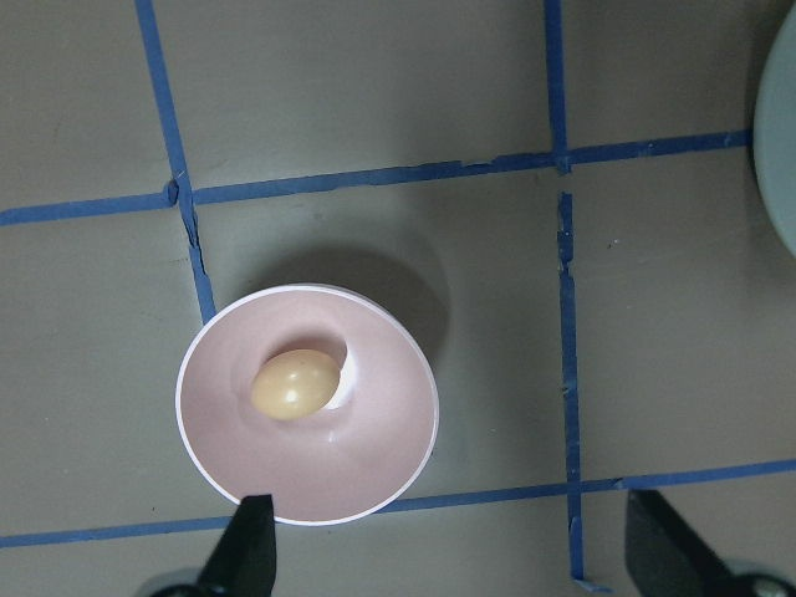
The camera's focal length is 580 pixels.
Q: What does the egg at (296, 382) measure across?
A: 0.052 m
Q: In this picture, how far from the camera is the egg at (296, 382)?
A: 0.356 m
